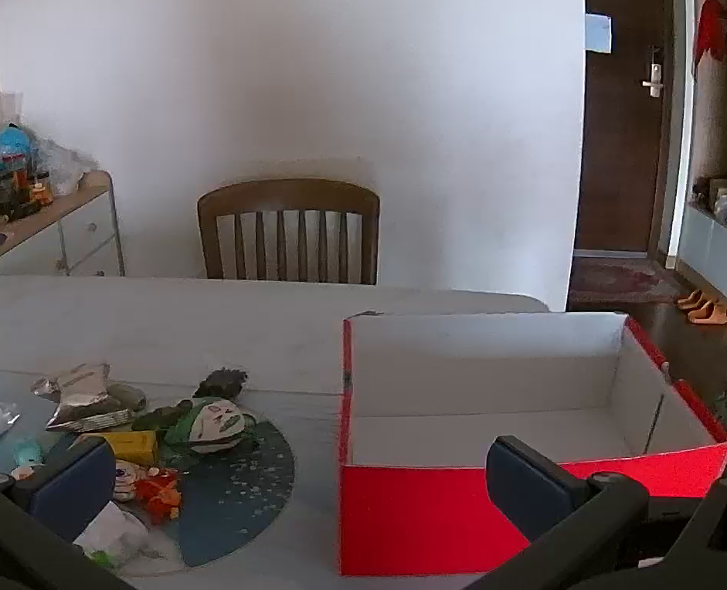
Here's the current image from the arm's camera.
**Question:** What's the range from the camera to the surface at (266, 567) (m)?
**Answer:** 0.38

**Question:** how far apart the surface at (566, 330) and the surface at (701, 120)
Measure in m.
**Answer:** 2.84

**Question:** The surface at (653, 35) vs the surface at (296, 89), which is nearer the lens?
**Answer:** surface at (296, 89)

